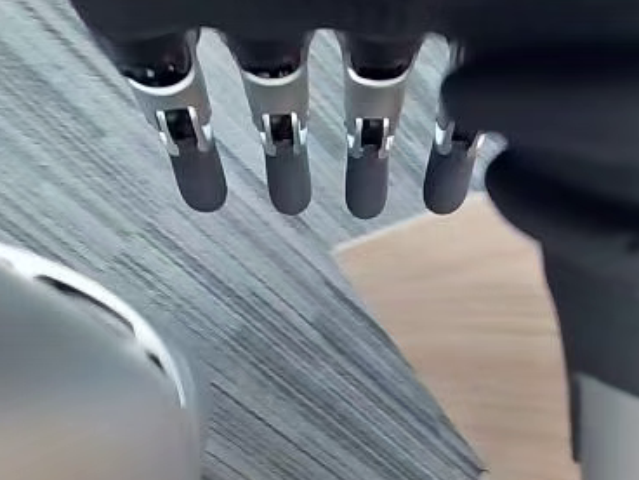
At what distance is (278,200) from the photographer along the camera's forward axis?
0.559 ft

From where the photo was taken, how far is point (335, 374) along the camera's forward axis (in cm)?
67.9

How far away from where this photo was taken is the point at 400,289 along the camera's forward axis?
0.571 meters

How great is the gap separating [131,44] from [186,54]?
0.014 metres

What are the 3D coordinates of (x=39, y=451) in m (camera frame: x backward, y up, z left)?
(-0.135, -0.054, 0.072)

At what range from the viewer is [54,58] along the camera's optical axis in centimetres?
61.0

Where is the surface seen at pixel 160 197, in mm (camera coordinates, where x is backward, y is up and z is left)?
(-628, 46, 180)

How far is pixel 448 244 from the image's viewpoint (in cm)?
46.8

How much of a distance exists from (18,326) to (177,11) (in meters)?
0.120

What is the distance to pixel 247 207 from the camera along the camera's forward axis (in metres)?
0.673

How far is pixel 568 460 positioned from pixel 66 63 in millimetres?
694

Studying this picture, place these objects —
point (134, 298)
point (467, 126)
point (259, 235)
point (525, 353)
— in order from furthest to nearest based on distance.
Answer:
point (259, 235) → point (134, 298) → point (525, 353) → point (467, 126)

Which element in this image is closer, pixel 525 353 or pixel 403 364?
pixel 525 353

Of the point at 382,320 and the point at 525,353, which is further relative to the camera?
the point at 382,320

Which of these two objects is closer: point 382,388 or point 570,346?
point 570,346

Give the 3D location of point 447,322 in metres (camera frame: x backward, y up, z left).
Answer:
(-0.544, -0.088, -0.136)

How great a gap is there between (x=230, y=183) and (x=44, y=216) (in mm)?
205

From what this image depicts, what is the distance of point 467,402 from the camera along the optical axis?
615 mm

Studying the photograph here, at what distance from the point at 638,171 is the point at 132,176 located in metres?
0.625

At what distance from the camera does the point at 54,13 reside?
24.43 inches

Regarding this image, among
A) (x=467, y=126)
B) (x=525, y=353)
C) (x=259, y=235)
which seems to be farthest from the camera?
(x=259, y=235)

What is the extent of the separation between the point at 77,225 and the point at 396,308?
1.174 ft

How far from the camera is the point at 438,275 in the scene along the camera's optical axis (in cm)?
50.7
